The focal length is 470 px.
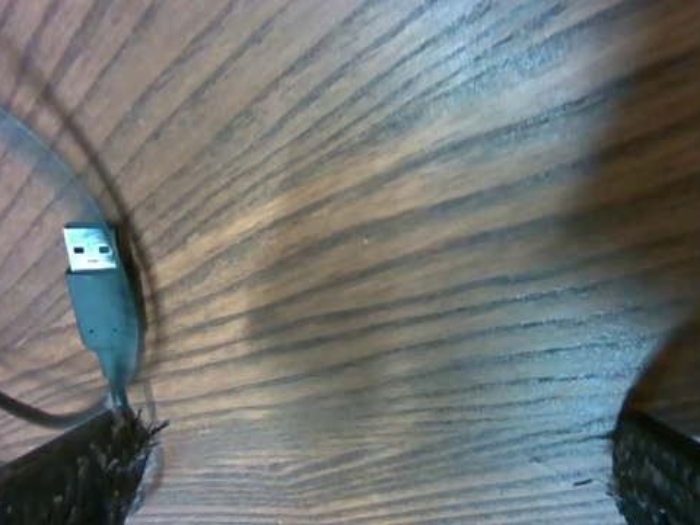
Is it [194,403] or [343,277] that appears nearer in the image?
[343,277]

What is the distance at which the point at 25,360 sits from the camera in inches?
7.84

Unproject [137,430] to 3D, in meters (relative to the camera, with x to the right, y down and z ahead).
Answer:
(-0.041, 0.033, 0.095)

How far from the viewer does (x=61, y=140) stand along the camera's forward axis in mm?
132

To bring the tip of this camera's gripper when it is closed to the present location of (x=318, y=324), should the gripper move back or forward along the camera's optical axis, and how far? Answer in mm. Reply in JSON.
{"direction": "forward", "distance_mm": 25}

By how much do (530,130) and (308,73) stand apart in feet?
0.143

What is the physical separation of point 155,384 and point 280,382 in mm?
55

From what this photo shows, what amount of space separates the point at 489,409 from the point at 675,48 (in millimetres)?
80

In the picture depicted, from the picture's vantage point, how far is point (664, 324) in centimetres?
8.2

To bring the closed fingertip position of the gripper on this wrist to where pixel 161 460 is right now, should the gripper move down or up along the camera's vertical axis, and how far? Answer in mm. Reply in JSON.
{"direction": "down", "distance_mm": 42}

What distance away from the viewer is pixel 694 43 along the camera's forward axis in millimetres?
64

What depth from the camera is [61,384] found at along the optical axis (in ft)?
0.638

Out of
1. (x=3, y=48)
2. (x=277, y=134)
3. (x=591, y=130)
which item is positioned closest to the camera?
(x=591, y=130)

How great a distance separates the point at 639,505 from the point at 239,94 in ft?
0.370

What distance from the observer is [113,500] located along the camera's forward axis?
86mm

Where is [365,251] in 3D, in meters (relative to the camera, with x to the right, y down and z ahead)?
(0.004, -0.002, 0.104)

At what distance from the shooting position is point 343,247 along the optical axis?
0.107m

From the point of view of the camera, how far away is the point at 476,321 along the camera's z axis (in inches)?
3.92

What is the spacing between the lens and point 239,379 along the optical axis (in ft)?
0.471

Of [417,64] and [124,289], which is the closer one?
[417,64]

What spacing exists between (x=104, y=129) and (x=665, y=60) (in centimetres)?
12.3

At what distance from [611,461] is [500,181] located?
0.222 feet

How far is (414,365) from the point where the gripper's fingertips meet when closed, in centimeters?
2.2

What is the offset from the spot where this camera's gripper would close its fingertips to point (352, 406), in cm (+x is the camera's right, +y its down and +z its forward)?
(-0.6, 0.4, 3.3)

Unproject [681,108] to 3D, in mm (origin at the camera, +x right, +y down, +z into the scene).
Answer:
(51, -23, 68)

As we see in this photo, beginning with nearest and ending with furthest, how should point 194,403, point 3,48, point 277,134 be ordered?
point 277,134 → point 3,48 → point 194,403
